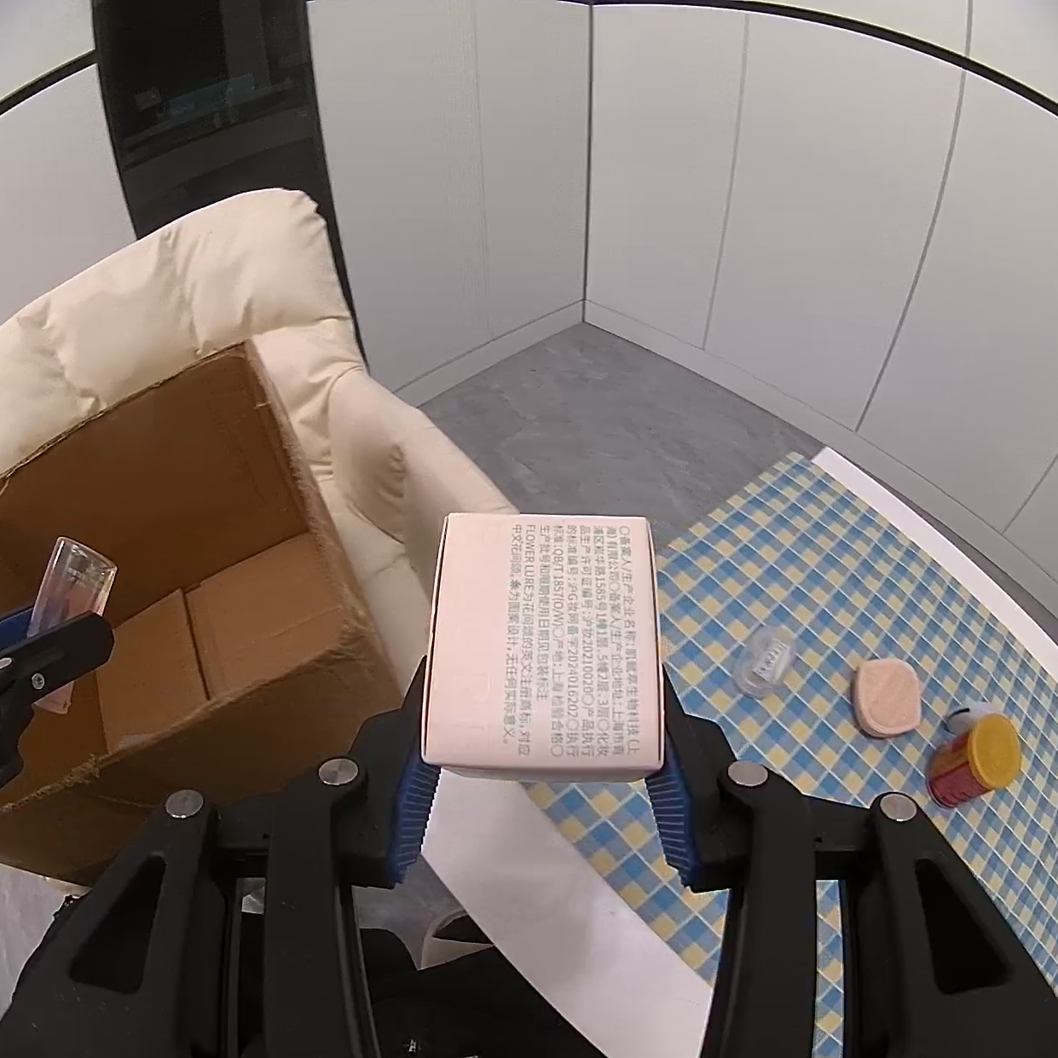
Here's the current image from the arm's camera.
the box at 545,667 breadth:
1.6 in.
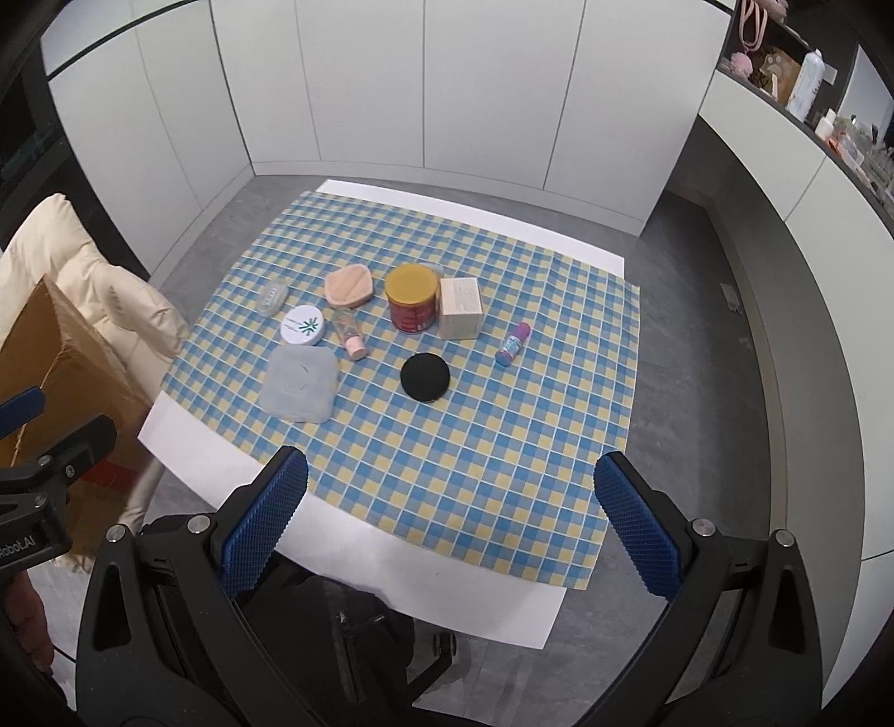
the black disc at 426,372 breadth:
2.1 in.
